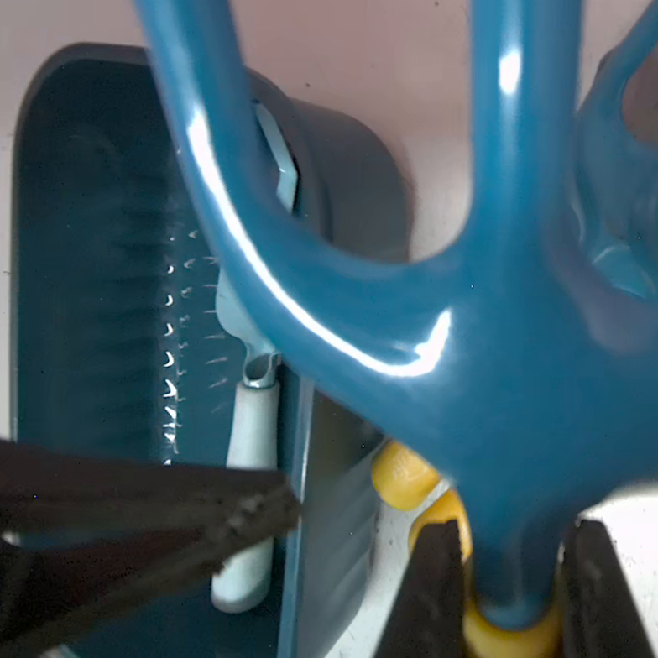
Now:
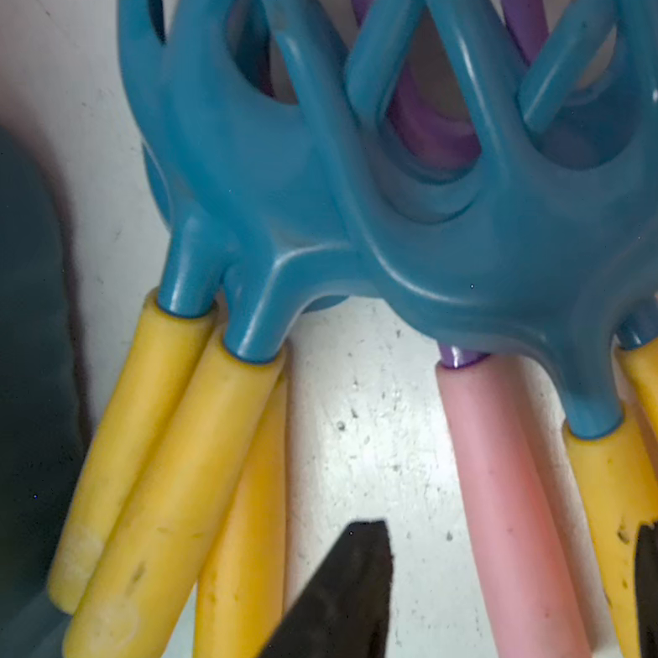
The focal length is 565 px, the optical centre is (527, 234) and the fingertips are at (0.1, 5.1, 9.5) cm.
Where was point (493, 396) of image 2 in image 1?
out of view
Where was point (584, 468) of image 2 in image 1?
out of view
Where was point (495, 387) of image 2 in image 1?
out of view
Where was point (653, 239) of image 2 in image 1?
out of view
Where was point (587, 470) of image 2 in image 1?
out of view
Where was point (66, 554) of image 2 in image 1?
[395, 461]
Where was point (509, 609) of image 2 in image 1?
out of view
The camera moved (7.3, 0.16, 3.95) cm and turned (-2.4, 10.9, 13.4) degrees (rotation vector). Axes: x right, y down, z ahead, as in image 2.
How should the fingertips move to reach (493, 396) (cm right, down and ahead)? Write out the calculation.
In image 1: out of view, so can't triangulate
Estimated depth ≈ 14.4 cm
Right of the camera ≈ -0.9 cm
Down from the camera ≈ 3.9 cm
Offset = (right, down, depth) - fingertips = (-0.9, 3.9, 14.4) - (0.1, 5.1, 9.5) = (-1.0, -1.2, 4.9) cm
Between the fingers? no
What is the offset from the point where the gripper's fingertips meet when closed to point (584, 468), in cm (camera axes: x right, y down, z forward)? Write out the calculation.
In image 1: out of view, so can't triangulate
Estimated depth ≈ 12.7 cm
Right of the camera ≈ 1.3 cm
Down from the camera ≈ 4.9 cm
Offset = (right, down, depth) - fingertips = (1.3, 4.9, 12.7) - (0.1, 5.1, 9.5) = (1.2, -0.2, 3.2) cm
Between the fingers? no
